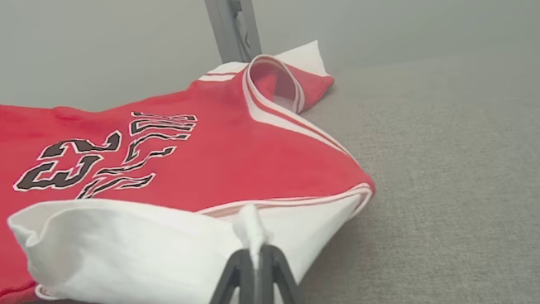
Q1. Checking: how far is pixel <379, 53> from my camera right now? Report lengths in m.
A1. 0.704m

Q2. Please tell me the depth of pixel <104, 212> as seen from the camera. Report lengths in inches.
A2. 5.5in

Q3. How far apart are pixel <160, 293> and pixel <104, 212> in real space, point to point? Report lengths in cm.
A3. 3.5cm

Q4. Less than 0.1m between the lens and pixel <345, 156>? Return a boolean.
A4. false

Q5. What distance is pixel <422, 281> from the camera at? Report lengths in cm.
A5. 18.5cm

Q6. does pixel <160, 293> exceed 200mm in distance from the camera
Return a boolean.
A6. false

